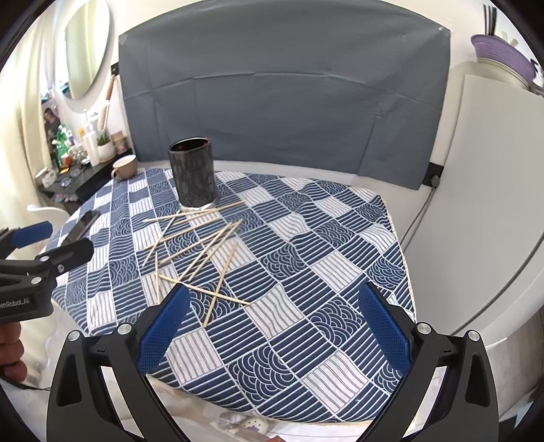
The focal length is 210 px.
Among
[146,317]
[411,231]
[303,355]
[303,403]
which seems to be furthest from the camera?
[411,231]

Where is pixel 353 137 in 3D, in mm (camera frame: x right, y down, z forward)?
(250, -271, 561)

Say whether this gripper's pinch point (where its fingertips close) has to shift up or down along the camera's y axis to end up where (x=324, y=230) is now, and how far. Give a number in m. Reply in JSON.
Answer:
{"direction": "up", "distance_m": 0.028}

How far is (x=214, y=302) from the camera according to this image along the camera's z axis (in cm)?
31.5

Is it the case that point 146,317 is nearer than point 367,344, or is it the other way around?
point 146,317

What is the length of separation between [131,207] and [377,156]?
30.21 inches

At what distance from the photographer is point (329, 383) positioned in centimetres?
21.8

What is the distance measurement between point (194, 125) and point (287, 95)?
338 mm

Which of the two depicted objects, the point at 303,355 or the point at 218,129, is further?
the point at 218,129

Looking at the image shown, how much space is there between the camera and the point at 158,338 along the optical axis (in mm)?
71

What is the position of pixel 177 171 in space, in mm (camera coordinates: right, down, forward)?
(-211, -124, 427)

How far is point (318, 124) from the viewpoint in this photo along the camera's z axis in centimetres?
56.3

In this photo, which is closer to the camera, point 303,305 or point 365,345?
point 365,345

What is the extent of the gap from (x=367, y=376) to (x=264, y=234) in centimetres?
33.4

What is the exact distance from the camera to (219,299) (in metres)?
0.323

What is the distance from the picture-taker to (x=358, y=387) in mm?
207

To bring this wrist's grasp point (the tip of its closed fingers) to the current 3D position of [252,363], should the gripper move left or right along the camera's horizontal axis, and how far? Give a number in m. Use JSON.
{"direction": "left", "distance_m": 0.028}

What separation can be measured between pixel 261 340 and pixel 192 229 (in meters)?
0.288

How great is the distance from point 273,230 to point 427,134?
22.45 inches

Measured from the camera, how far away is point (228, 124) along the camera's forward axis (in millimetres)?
617

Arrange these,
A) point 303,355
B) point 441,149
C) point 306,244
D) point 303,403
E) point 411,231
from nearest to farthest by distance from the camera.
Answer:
point 303,403
point 303,355
point 306,244
point 441,149
point 411,231

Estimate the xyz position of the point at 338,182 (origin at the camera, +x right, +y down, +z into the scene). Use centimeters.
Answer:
(22.4, -14.8, 67.1)

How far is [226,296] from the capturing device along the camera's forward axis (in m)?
0.319

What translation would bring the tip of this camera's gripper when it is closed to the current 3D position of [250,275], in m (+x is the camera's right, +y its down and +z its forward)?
(-0.039, 0.051, 0.234)

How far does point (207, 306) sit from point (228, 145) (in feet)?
1.776

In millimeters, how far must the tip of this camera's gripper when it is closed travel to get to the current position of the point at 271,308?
200

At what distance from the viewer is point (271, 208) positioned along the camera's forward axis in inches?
20.19
